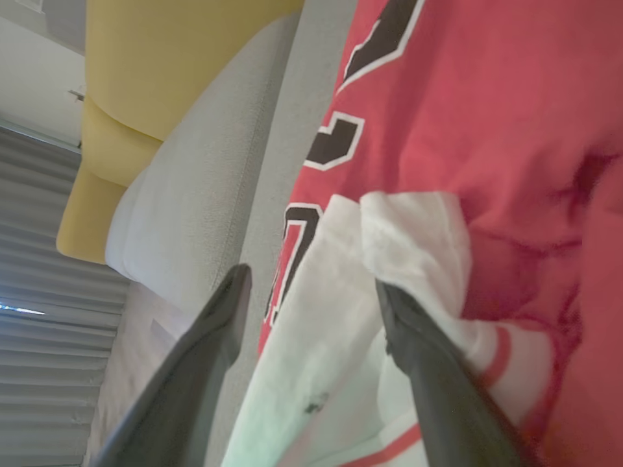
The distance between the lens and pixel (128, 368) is 2.2 metres.
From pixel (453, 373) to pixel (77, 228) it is 2.7 metres.
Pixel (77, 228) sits 2.2 metres from the camera.
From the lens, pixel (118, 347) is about 2.7 metres away.
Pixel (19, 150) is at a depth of 2.6 metres.
